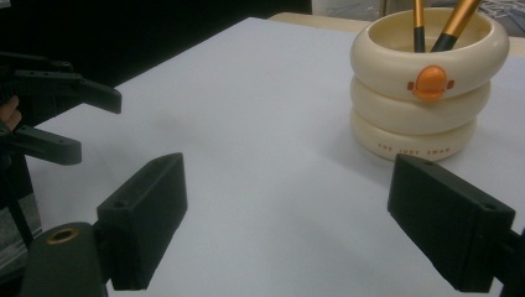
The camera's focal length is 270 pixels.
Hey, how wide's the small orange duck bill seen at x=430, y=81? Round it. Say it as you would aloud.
Two centimetres.
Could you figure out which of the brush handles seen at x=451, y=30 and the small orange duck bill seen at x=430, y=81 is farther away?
The brush handles.
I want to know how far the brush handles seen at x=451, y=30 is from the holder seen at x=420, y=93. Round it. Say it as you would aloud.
Seven centimetres.
